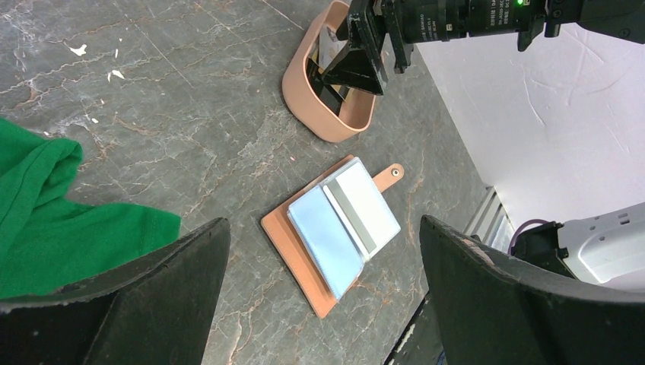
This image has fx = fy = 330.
Prompt: How far does the hand need to go straight ahead to be even with the card holder seen at (x=281, y=231)? Reply in plain English.
Response: Around 67 mm to go.

Prompt: Should the end effector go left or right so it's aligned with the card holder seen at (x=281, y=231)? Reply in plain English.
Response: It's left for the card holder seen at (x=281, y=231).

